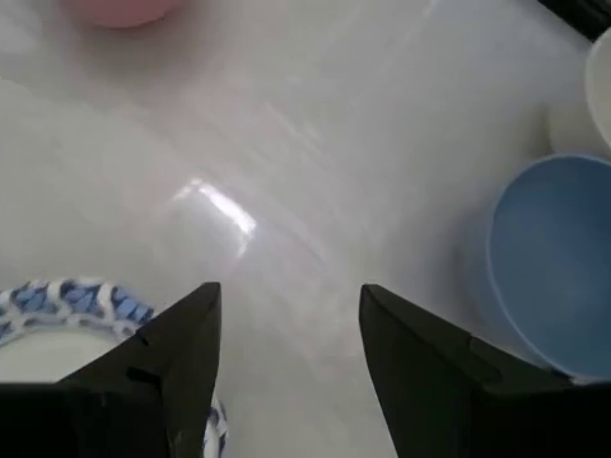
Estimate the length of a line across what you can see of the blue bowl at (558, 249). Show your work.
Actual size ≈ 15.2 cm
Edge pixels: (558, 155), (558, 368)
Apparent size = 368 - 155 = 213 px
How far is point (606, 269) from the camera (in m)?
0.33
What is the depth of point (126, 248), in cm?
32.2
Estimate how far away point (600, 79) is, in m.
0.35
